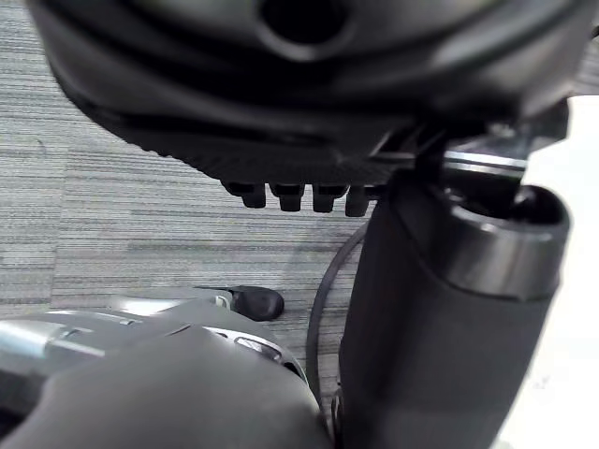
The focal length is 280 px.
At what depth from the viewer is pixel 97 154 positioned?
60.3 cm

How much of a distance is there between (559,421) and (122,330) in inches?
16.66

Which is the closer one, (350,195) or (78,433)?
(78,433)

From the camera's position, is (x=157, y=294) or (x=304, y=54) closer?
(x=304, y=54)

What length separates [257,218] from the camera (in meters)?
0.648

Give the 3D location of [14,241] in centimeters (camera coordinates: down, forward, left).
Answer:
(0.4, 55.4, 59.8)

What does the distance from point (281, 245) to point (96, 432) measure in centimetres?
58.4

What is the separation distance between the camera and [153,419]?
0.077 metres

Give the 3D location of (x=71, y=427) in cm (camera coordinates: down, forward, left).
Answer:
(4.5, 6.6, 5.8)

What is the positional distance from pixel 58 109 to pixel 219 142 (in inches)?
31.69

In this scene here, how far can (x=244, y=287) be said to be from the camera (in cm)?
60.8

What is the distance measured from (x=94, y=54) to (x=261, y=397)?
0.096m

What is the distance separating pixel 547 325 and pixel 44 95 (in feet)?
3.239

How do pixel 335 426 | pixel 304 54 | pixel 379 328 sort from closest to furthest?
pixel 304 54 < pixel 379 328 < pixel 335 426

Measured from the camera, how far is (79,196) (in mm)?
586

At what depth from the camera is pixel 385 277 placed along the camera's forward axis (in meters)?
0.061

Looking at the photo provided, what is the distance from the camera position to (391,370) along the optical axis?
2.44 inches

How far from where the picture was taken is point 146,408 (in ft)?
0.261

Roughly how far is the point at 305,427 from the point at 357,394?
27mm

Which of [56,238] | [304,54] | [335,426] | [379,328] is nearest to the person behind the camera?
[304,54]

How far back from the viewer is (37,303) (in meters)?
0.547

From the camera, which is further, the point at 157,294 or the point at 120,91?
the point at 157,294

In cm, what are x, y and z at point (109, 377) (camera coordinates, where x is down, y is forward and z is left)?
(4.1, 8.4, 6.1)
